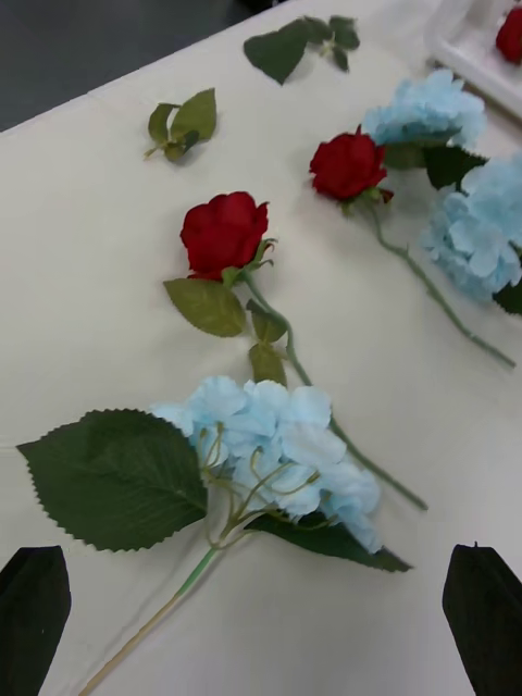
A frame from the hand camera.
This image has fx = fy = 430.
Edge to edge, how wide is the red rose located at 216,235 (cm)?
6.9

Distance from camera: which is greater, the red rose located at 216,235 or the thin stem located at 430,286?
thin stem

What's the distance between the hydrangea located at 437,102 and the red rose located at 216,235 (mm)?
305

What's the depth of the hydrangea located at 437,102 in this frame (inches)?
17.7

